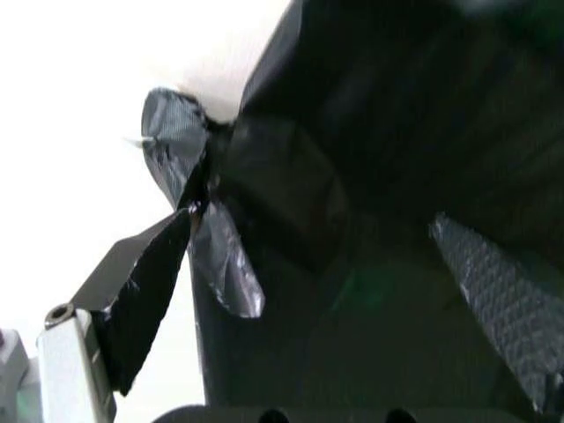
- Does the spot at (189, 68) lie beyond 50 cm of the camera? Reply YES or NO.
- NO
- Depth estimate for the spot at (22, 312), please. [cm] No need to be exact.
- 39 cm
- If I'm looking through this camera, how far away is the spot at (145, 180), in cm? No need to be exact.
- 26 cm
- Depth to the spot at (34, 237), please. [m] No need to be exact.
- 0.33 m
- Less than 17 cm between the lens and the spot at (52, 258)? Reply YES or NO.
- NO
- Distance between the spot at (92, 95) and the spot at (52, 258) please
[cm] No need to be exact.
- 18 cm
